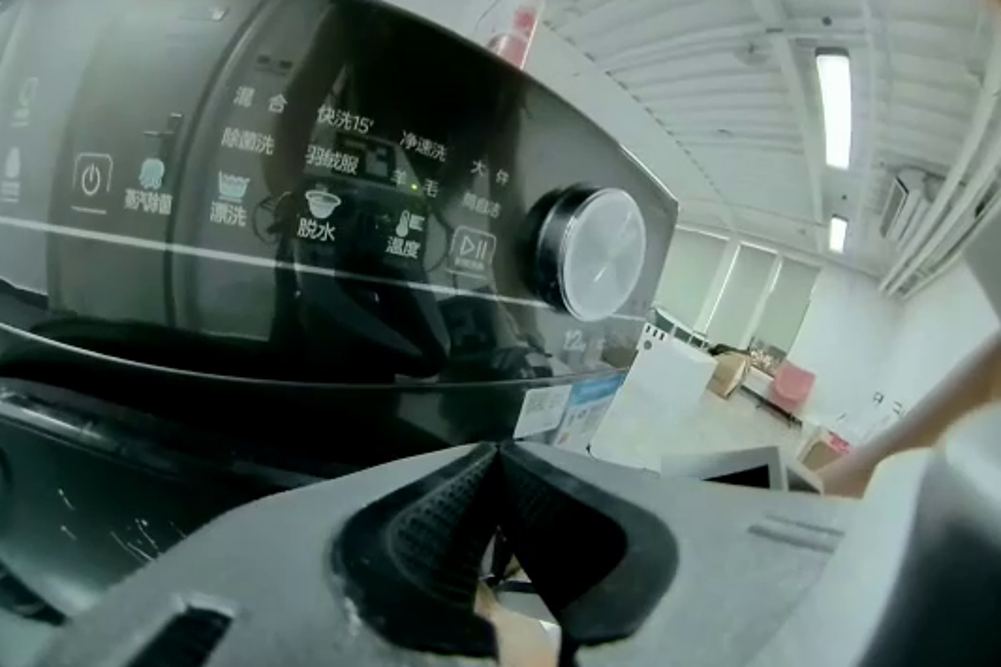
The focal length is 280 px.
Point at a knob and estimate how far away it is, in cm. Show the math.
Position in the image: (586, 254)
Endpoints: (578, 317), (590, 186)
Apparent span = sqrt((590 - 578)**2 + (317 - 186)**2) = 132 px
Actual span ~ 5.9 cm
Depth = focal length * actual span / apparent span = 280 * 5.9 / 132 = 12.5 cm
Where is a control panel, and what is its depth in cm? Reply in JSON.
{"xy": [325, 205], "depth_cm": 7.6}
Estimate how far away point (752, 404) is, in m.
3.388
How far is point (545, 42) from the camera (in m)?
2.023
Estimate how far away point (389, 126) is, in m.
0.078
